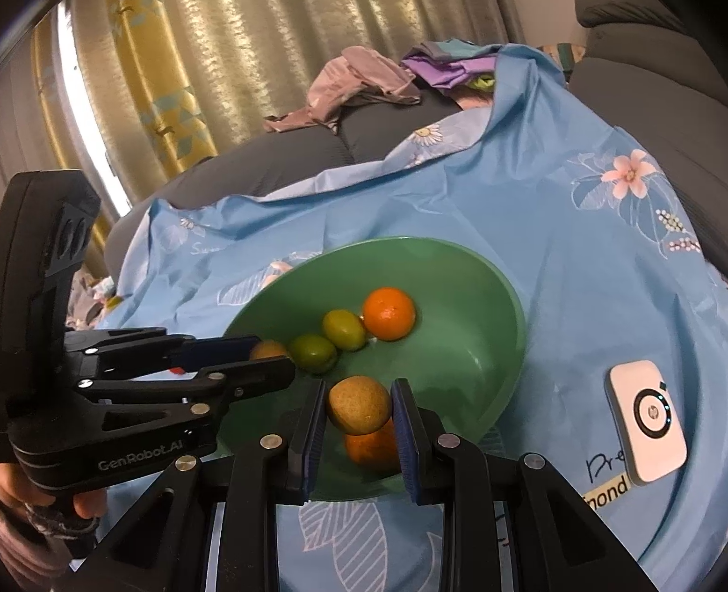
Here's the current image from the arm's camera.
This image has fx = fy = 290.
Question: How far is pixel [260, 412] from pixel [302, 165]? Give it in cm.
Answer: 53.4 centimetres

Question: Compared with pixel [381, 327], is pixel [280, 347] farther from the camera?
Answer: No

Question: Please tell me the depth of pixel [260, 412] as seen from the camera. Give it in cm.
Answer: 18.8 centimetres

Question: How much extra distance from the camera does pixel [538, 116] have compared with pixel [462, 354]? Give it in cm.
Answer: 21.1 centimetres

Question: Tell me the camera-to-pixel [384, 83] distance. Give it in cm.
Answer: 47.6 centimetres

